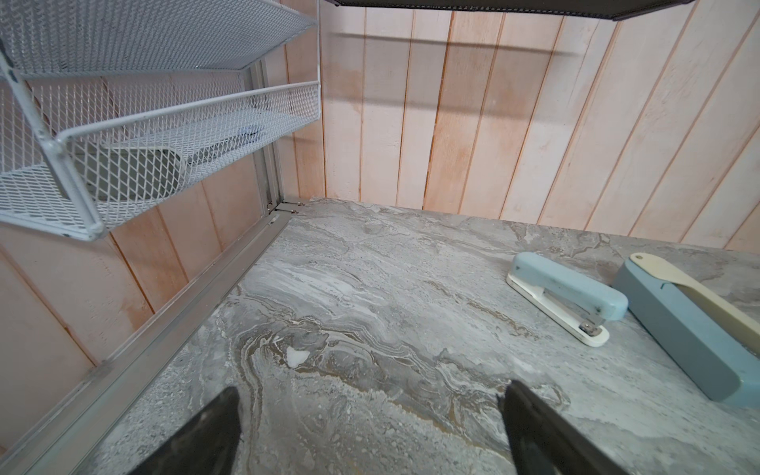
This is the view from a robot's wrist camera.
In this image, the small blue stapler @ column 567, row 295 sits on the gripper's right.
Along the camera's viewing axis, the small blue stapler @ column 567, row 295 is 10.2 in out.
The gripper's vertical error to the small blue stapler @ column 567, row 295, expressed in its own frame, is 2.8 in down.
